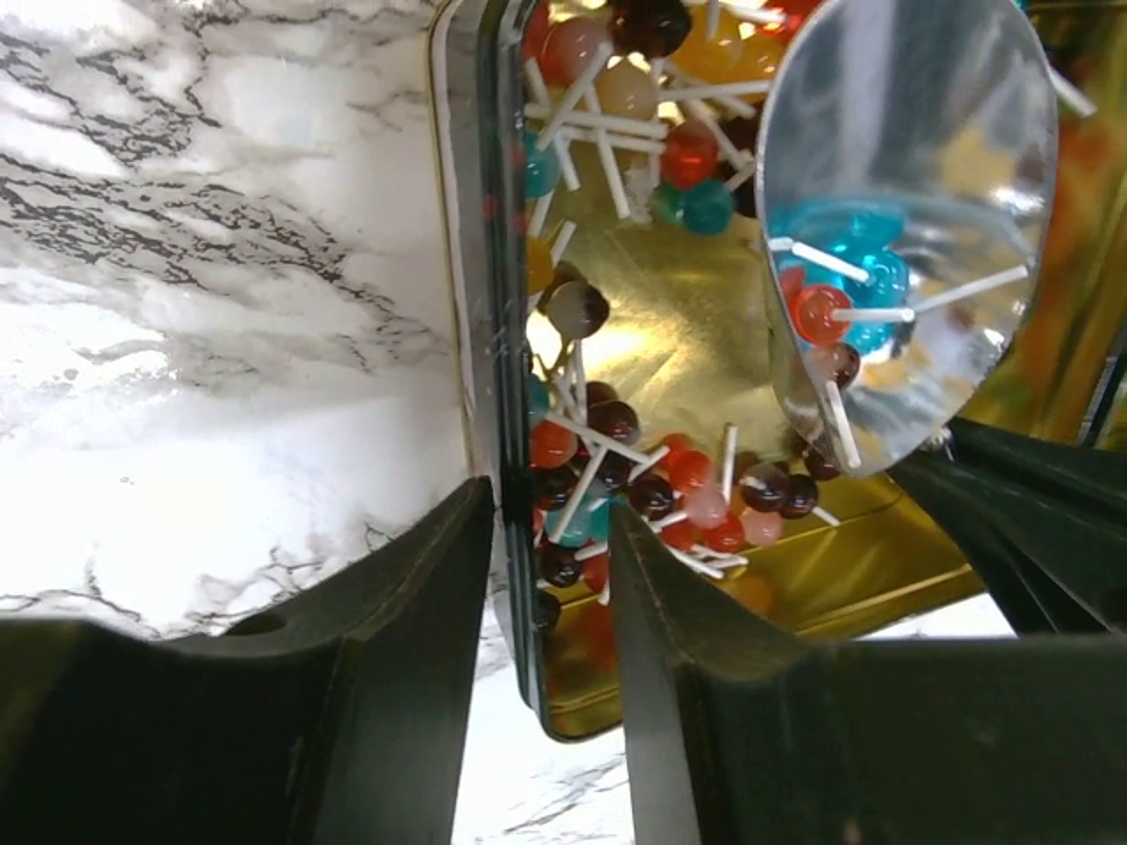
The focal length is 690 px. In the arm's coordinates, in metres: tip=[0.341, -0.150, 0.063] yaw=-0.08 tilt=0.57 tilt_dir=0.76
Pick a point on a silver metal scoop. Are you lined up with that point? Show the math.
Silver metal scoop: pixel (906, 176)
Going straight down, the gripper lands at: (538, 518)
Gap right in the picture ≈ 0.077 m
Gap up in the picture ≈ 0.067 m
Picture right, in the arm's axes = (cos(yaw), sin(yaw)) = (cos(-0.08), sin(-0.08)) = (0.997, -0.080)
Picture up, in the arm's axes = (-sin(yaw), cos(yaw)) = (0.080, 0.997)
Move = gap right × picture right + gap up × picture up = 0.077 × (0.997, -0.080) + 0.067 × (0.080, 0.997) = (0.082, 0.061) m
Goal = tip + move = (0.341, -0.150) + (0.082, 0.061) = (0.423, -0.089) m
Distance to move = √(0.082² + 0.061²) = 0.102 m
Lined up (within 0.02 m)? 0.102 ≥ 0.02, so no
